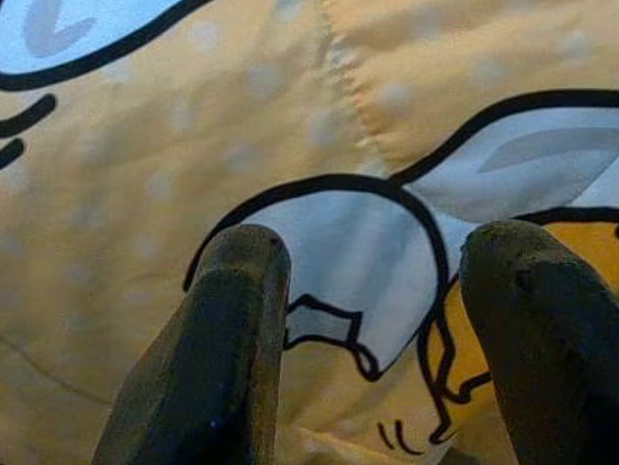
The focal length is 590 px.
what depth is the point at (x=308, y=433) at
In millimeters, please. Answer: The point at (x=308, y=433) lies at roughly 387mm from the camera.
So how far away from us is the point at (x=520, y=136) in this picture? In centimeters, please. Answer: In this image, the depth of the point at (x=520, y=136) is roughly 20.5cm.
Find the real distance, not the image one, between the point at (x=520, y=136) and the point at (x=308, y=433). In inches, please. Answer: A straight line from the point at (x=520, y=136) to the point at (x=308, y=433) would be 10.2in long.
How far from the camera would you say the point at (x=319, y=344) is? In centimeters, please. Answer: The point at (x=319, y=344) appears at a camera distance of 28.6cm.
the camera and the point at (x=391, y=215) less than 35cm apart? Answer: Yes.
